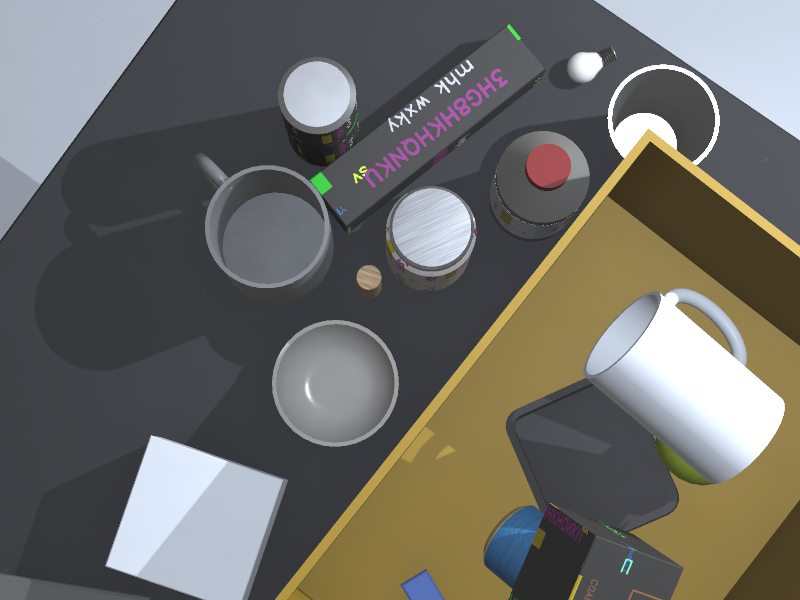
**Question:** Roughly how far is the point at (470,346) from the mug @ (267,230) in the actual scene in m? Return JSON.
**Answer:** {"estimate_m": 0.17}

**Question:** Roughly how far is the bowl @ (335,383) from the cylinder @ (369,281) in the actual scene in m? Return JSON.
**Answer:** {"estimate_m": 0.09}

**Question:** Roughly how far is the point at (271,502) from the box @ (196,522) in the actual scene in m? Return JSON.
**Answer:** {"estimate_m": 0.05}

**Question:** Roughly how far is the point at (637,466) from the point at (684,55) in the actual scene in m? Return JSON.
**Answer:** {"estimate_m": 0.92}

